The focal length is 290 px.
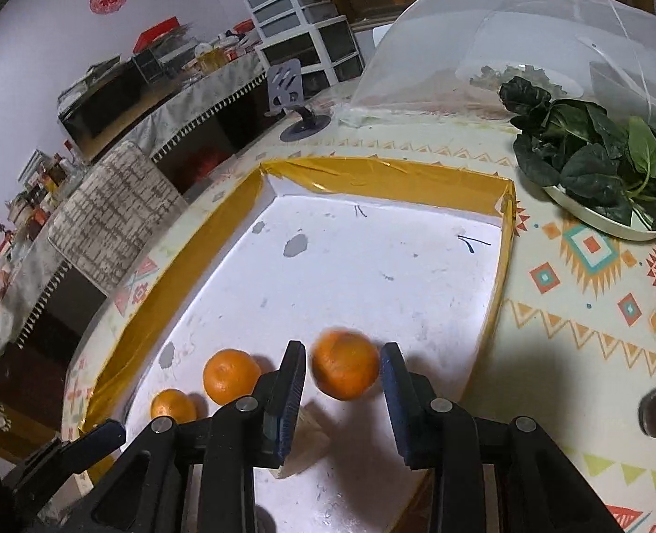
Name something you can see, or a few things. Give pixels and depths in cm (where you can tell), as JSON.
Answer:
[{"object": "clear mesh food cover", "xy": [532, 46]}, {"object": "phone stand", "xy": [294, 92], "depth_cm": 34.3}]

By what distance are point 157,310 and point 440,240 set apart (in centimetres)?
23.2

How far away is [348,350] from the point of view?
110mm

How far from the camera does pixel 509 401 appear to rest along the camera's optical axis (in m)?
0.114

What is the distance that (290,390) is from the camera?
0.086 metres

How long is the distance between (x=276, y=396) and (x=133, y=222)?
89.2cm

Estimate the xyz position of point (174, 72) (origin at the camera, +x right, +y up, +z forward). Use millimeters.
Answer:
(-775, 968, 1040)

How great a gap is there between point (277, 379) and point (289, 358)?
0.013m

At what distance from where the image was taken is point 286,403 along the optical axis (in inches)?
3.11

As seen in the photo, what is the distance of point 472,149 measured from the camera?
0.245 metres

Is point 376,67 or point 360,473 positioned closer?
point 360,473

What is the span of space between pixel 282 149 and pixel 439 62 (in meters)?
0.249

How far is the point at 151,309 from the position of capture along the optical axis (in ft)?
0.684

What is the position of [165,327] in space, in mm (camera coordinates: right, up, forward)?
(-144, -53, 221)

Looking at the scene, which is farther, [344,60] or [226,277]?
[344,60]

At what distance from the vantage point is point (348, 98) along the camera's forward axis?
42.8 cm

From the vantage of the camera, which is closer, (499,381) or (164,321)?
(499,381)

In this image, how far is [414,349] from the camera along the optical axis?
0.488ft
